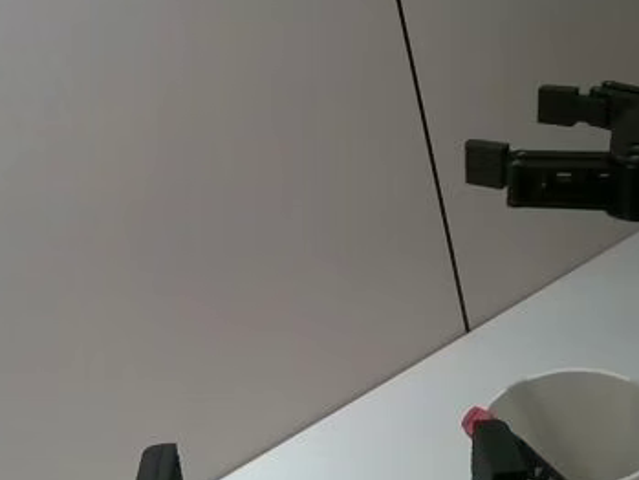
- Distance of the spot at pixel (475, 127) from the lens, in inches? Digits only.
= 23.9
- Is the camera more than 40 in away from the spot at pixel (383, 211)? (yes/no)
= No
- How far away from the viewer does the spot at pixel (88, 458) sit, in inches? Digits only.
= 19.4
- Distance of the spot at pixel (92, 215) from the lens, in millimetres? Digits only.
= 459
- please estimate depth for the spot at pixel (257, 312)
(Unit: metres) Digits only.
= 0.536
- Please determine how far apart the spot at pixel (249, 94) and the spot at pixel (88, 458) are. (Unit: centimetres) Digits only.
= 27.3
